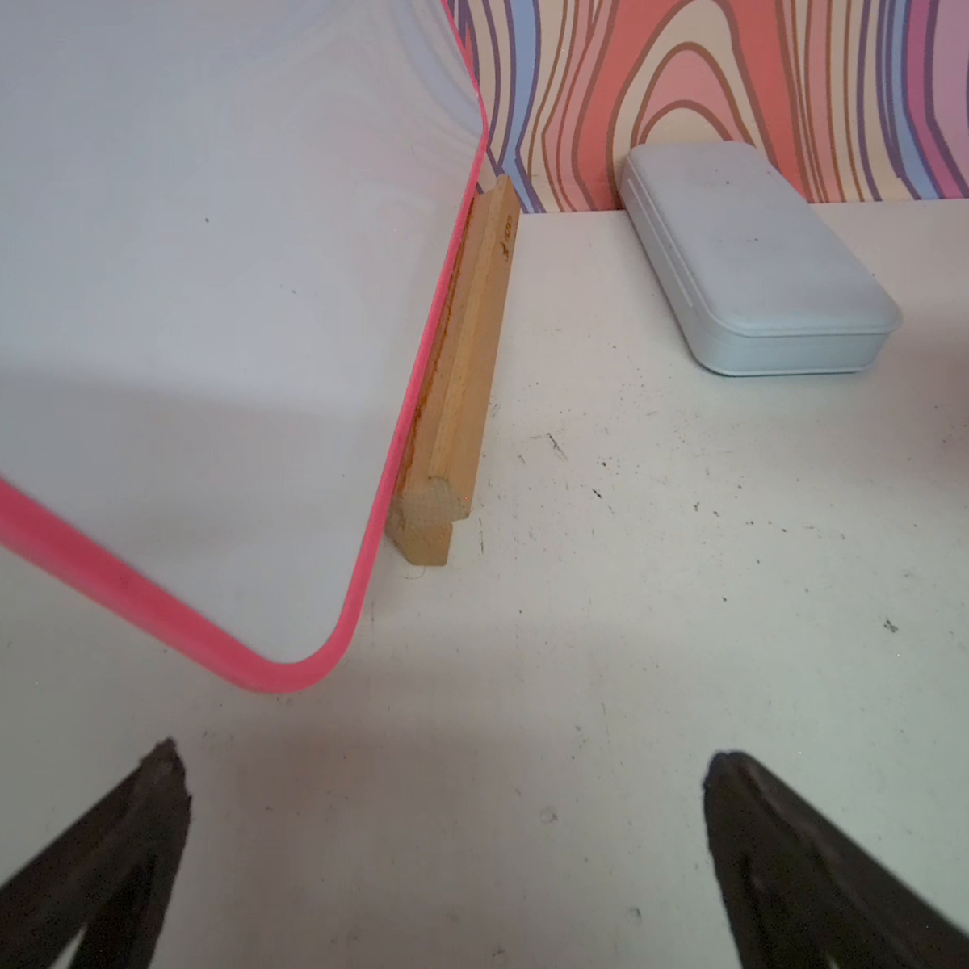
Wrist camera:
Q1. What's the left/right, up/down, in/out move that gets the jaws onto the wooden stand at (434, 492) (cm)? Leave out the unit. Count right and down and forward as positive.
A1. [+0, -1, +8]

